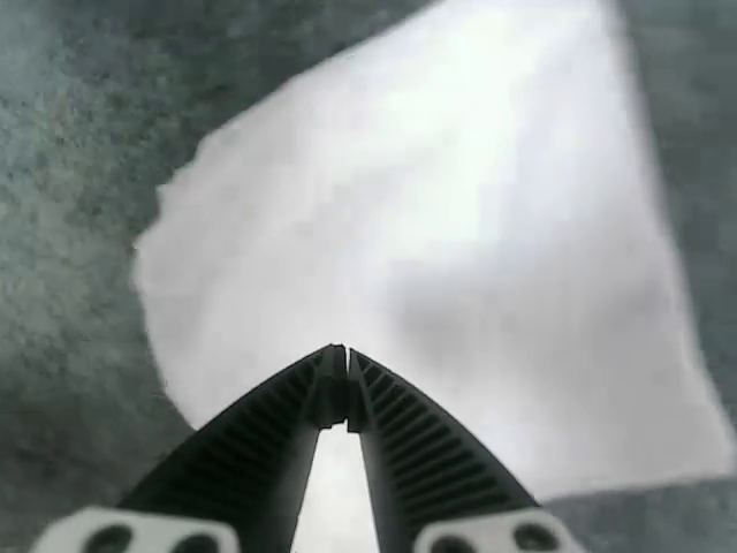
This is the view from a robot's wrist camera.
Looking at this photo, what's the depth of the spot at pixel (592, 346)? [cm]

18.5

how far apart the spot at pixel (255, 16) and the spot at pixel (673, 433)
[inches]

8.1

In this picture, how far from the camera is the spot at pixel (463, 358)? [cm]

18.6

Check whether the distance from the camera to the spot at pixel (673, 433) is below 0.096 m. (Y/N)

N

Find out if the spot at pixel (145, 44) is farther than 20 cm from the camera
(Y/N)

N

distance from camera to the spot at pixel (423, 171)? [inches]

6.4

